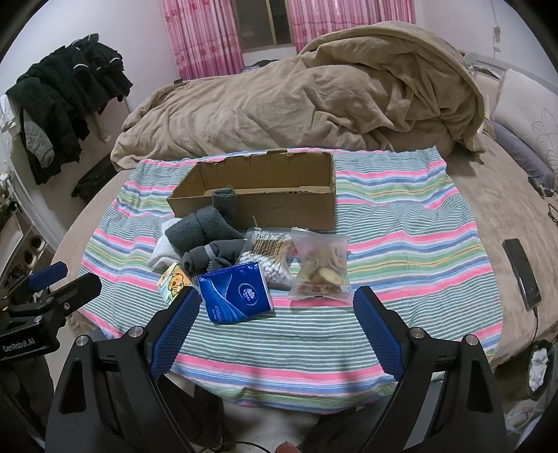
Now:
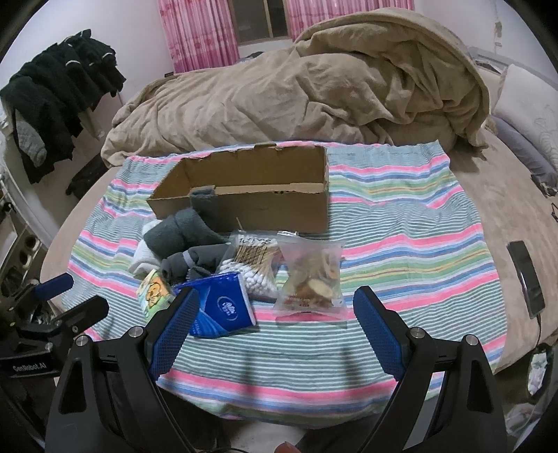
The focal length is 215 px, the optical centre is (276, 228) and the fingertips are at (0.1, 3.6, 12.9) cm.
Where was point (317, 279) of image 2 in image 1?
[328, 267]
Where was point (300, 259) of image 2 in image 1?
[311, 251]
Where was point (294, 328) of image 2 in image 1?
[307, 312]
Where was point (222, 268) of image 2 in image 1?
[242, 260]
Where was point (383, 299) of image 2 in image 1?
[385, 287]
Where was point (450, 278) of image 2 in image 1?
[446, 271]
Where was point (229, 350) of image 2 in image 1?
[247, 334]
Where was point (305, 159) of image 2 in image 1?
[313, 164]
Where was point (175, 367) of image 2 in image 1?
[194, 353]
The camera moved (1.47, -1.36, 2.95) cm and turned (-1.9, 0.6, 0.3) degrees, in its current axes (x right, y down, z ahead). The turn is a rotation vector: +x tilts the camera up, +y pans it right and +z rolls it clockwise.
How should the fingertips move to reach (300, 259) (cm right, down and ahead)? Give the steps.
Same point in image 1: (311, 251)
Lens distortion: small
Corrected for the turn = (311, 251) rotated by (1.9, -0.6, -0.3) degrees = (309, 244)
Parallax in y = 244 - 259 = -15 px
Pixels from centre = 244 - 228 = 16 px
Depth = (focal length * move down - pixels from centre * move ahead) / parallax = (215 * (-1.36) - 16 * 2.95) / (-15) = (-292.4 - 47.2) / (-15) = -339.6 / (-15) = 22.6 cm
Right of the camera = (x - centre x) * depth / focal length = (300 - 276) * 22.6 / 215 = 2.5 cm
Down from the camera = (y - centre y) * depth / focal length = (259 - 228) * 22.6 / 215 = 3.3 cm
From the fingertips = (right, down, depth) - fingertips = (2.5, 3.3, 22.6) - (0.1, 3.6, 12.9) = (2.4, -0.3, 9.7) cm
Between the fingers? no
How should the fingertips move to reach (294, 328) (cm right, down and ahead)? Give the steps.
Same point in image 1: (307, 312)
Lens distortion: too large to triangulate
Estimated depth ≈ 20.0 cm
Right of the camera ≈ 1.9 cm
Down from the camera ≈ 10.1 cm
From the fingertips = (right, down, depth) - fingertips = (1.9, 10.1, 20.0) - (0.1, 3.6, 12.9) = (1.8, 6.5, 7.1) cm
Between the fingers? no
